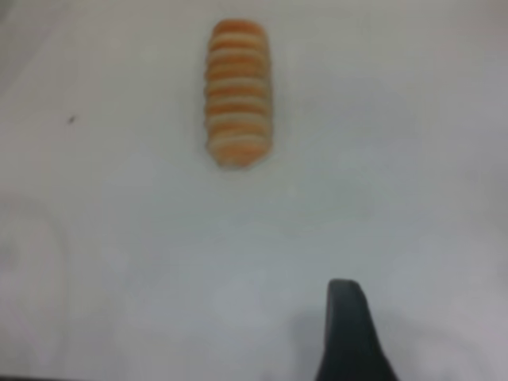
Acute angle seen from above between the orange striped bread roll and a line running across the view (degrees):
89 degrees
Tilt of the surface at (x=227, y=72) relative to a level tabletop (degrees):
14 degrees
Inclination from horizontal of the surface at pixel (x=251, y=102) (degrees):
15 degrees
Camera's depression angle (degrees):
75 degrees
